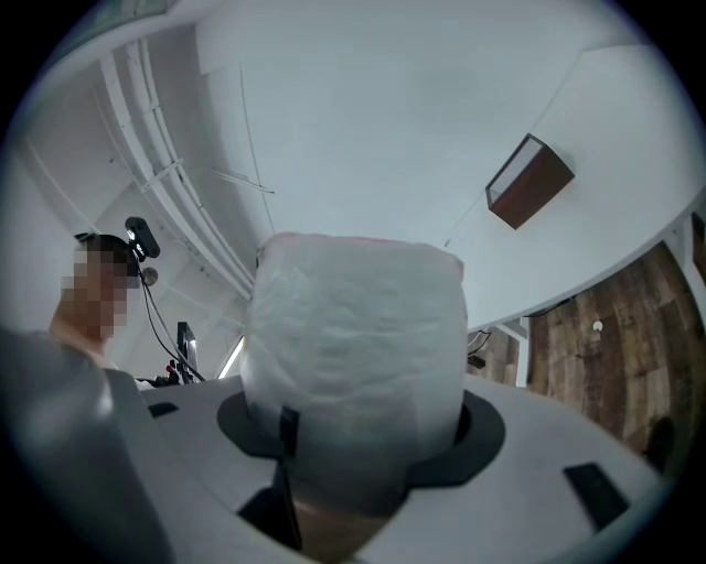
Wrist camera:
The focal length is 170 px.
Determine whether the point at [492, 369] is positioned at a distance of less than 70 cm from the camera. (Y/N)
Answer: N.
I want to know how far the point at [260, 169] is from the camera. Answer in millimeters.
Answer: 1031 mm.
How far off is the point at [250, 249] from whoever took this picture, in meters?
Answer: 2.349 m.
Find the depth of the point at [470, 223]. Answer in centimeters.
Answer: 66.1 cm.
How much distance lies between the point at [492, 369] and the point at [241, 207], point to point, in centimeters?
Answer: 280.6 cm.
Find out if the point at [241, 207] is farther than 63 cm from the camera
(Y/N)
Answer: Y.
